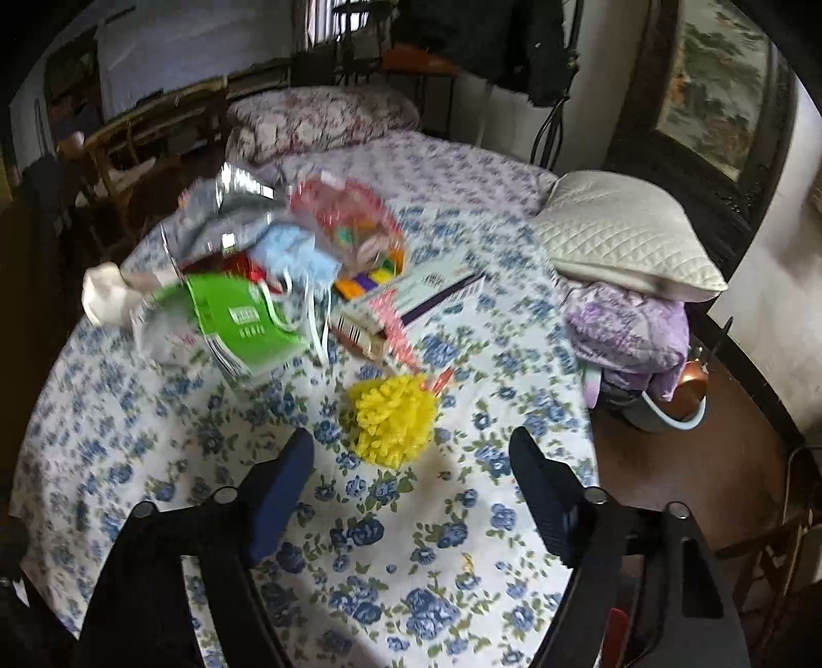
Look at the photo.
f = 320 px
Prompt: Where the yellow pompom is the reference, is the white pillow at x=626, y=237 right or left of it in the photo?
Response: Right.

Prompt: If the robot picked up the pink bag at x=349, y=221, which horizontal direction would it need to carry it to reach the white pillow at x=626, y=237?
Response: Right.

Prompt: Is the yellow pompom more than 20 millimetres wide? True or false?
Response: True.

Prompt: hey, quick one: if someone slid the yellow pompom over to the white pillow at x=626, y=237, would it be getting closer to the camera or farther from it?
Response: Farther.

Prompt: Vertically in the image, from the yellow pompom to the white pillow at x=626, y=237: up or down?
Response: Up.

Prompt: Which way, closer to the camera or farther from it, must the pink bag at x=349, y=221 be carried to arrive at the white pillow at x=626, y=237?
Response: Farther.

